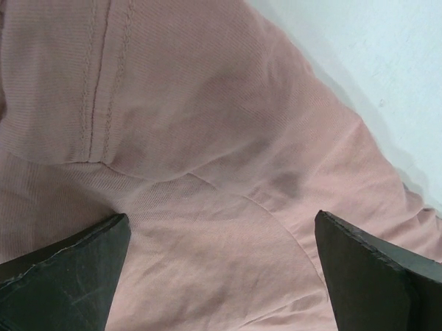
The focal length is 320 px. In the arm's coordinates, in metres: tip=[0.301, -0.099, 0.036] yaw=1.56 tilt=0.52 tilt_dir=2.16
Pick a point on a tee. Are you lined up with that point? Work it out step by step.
Tee: at (203, 147)
Where the gripper would land: (212, 202)
Gap right in the picture: about -0.003 m
Gap up in the picture: about 0.033 m
Picture right, in the arm's axes = (cos(yaw), sin(yaw)) = (cos(1.56), sin(1.56)) = (0.011, 1.000)
Picture up, in the arm's axes = (-sin(yaw), cos(yaw)) = (-1.000, 0.011)
Move = gap right * picture right + gap up * picture up = -0.003 * (0.011, 1.000) + 0.033 * (-1.000, 0.011) = (-0.033, -0.003) m
Target = tip + move = (0.301, -0.099) + (-0.033, -0.003) = (0.268, -0.102) m
Length of the move = sqrt((-0.033)^2 + (-0.003)^2) = 0.033 m
Lined up (within 0.02 m)? 0.033 >= 0.02, so no
